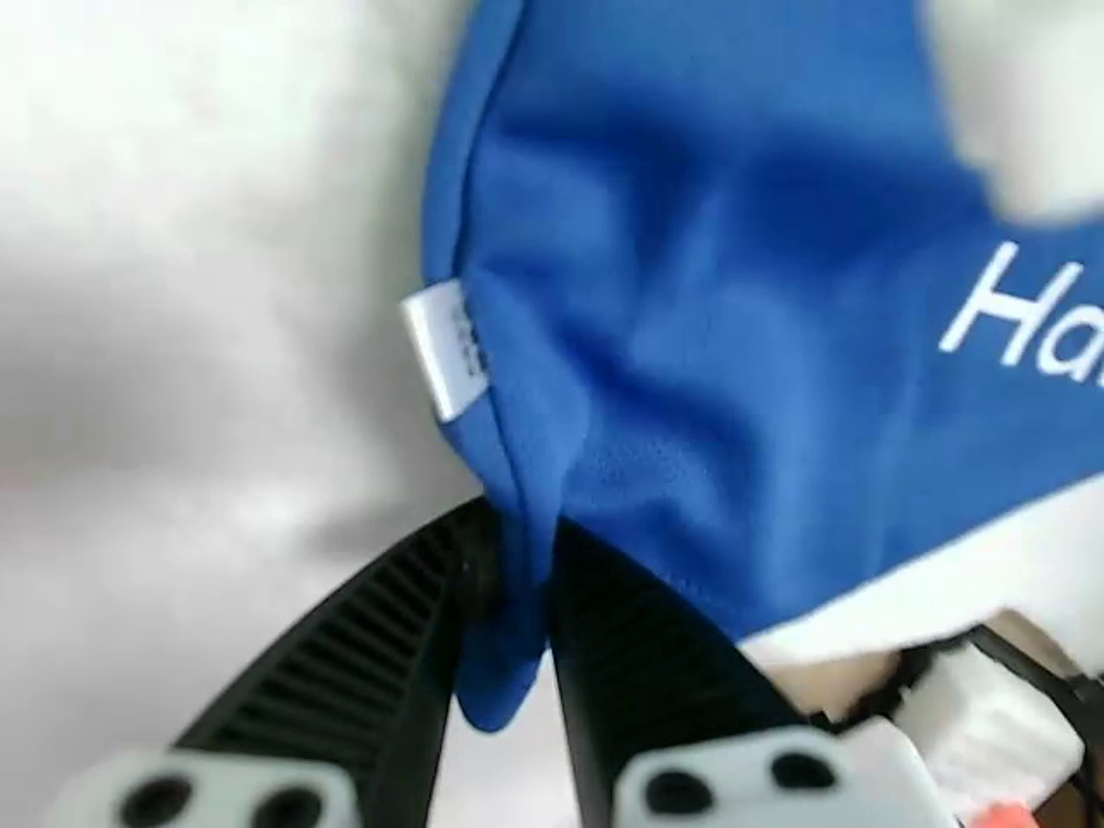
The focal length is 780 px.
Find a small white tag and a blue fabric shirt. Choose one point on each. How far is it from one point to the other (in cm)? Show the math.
Small white tag: pixel (435, 314), depth ≈ 10.8 cm
Blue fabric shirt: pixel (780, 361), depth ≈ 12.7 cm
Gap across the image ≈ 5.4 cm
Depth gap = 12.7 − 10.8 = 1.9 cm
Distance = √(gap across the image² + depth gap²) = √(5.4² + 1.9²) = 5.7 cm
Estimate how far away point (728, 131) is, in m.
0.105
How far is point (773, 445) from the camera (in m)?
0.133
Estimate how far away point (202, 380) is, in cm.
12.1
